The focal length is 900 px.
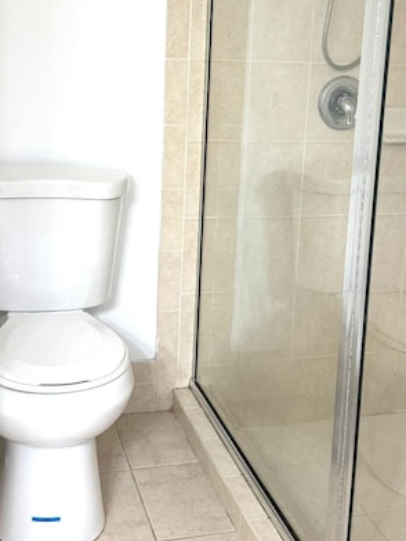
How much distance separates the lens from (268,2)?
2.20m

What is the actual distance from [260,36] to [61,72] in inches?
24.4

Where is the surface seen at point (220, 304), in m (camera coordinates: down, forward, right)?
(0.10, 2.65, 0.05)

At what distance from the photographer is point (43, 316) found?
2.40m

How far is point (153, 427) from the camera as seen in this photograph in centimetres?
278

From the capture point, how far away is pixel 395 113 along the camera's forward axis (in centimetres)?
159

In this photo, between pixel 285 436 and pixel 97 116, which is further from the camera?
pixel 97 116

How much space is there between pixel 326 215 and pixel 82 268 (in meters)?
0.83

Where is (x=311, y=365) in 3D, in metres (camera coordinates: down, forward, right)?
(0.21, 2.04, 0.24)

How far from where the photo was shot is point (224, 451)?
252cm

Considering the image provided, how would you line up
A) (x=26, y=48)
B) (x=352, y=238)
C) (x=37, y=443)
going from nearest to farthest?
1. (x=352, y=238)
2. (x=37, y=443)
3. (x=26, y=48)

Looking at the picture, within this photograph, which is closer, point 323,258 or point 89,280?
point 323,258

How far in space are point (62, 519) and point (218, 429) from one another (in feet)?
1.96

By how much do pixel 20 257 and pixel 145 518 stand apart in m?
0.74

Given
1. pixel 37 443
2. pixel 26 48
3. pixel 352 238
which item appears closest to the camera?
pixel 352 238

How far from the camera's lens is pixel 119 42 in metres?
2.57

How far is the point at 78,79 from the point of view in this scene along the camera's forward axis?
2.57 m

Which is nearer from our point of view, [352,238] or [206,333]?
[352,238]

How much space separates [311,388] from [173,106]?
1018 mm

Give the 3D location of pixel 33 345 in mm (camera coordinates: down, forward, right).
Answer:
(178, 2201, -405)

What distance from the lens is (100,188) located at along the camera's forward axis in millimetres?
2410

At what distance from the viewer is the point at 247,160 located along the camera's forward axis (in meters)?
2.38

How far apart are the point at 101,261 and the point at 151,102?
0.51m
